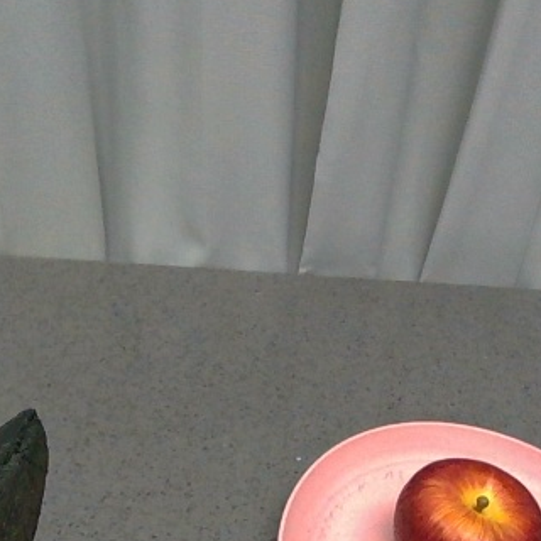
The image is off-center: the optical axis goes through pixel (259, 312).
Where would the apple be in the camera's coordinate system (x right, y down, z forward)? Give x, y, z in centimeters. [10.8, 10.8, 34.7]
